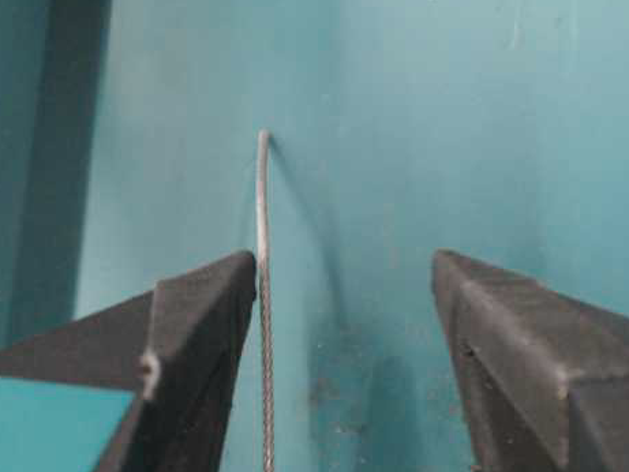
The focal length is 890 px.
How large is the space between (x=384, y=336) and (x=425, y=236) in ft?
0.079

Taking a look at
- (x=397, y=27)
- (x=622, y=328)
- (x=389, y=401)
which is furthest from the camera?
(x=397, y=27)

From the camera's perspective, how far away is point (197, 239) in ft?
0.638

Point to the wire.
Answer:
(264, 306)

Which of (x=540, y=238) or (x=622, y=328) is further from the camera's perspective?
(x=540, y=238)

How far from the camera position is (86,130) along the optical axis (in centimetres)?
20.0

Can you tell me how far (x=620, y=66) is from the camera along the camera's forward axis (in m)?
0.206

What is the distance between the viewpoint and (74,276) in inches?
7.56

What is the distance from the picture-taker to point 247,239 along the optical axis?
0.195m

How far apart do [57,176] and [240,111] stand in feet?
0.142

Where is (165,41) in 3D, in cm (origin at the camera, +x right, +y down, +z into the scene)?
(-3.4, -4.5, 20.5)

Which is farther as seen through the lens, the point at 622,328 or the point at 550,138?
the point at 550,138

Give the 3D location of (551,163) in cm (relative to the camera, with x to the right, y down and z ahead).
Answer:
(5.4, -1.6, 20.0)

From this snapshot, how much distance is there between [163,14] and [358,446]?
0.354 ft

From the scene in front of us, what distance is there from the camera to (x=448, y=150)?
0.658 feet

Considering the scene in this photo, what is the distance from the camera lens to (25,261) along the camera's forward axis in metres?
0.193

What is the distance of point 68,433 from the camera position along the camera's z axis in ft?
0.248

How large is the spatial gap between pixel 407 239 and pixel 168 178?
5.5 cm
